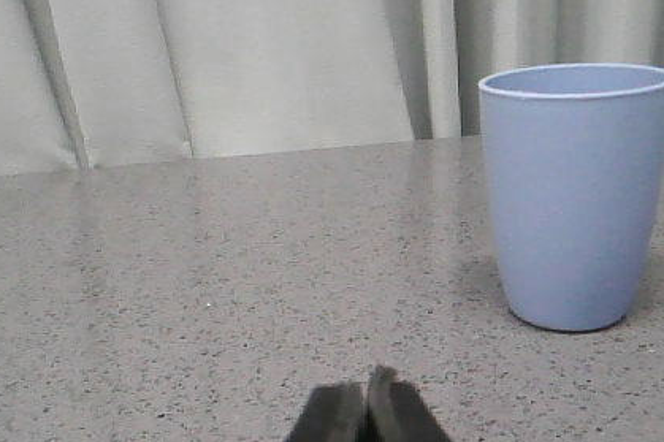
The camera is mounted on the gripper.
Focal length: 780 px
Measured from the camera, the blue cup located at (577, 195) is 30 cm away.
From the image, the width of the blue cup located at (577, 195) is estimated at 7 cm.
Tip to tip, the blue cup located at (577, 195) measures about 12 cm.
